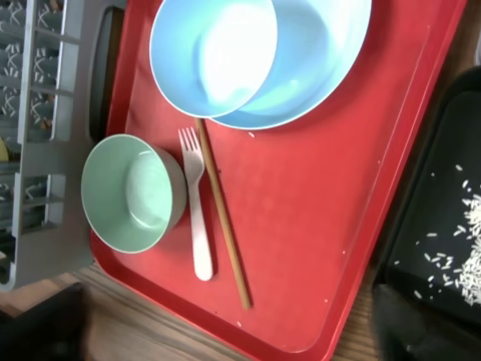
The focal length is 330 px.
[request] Which way, and how far, should the hand shift sideways to be centered on the white fork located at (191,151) in mm? Number only. Positive means left.
[reply] 41
[request] Checking alignment with the pale blue bowl located at (214,35): does the arm go left or right?
[reply] left
[request] remaining fingertip advance to the pale blue bowl located at (214,35) in mm? Number only.
[reply] 270
[request] Which one is less far from the gripper tips: the large red serving tray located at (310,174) or the green bowl located at (134,187)?
[reply] large red serving tray
[request] From the tips of the fingers, how far forward along the approach axis is the white fork in mm? Number only.
[reply] 245
